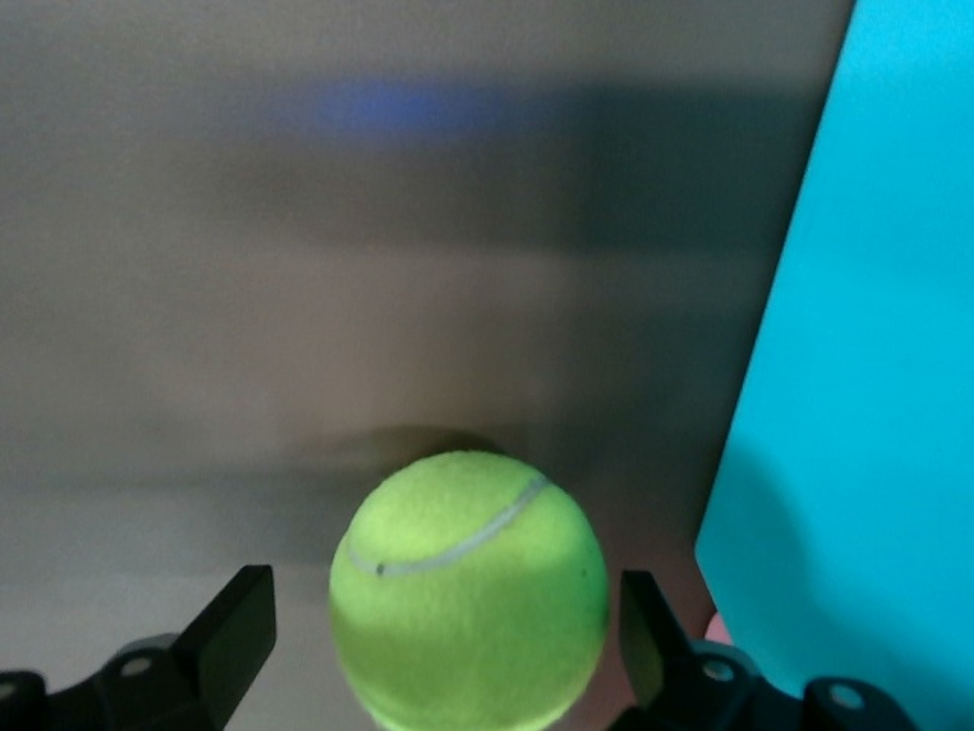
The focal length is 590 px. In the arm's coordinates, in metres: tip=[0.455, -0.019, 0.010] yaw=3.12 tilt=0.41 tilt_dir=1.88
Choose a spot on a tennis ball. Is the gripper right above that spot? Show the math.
Tennis ball: pixel (467, 600)
Going straight down, the gripper lands at: (446, 540)
Offset right in the image ≈ 0.001 m
Offset up in the image ≈ 0.030 m, after correcting for the viewing angle (in raw pixels, the point is below the landing spot)
Image right, in the arm's axes = (cos(yaw), sin(yaw)) = (cos(3.12), sin(3.12)) = (-1.000, 0.022)
Image up, in the arm's axes = (-sin(yaw), cos(yaw)) = (-0.022, -1.000)
Move = offset right · image right + offset up · image up = 0.001 · (-1.000, 0.022) + 0.030 · (-0.022, -1.000) = (-0.002, -0.030) m
Goal = tip + move = (0.455, -0.019) + (-0.002, -0.030) = (0.453, -0.049) m
Distance to move = √((-0.002)² + (-0.030)²) = 0.030 m
Lined up (within 0.02 m)? 0.030 ≥ 0.02, so no
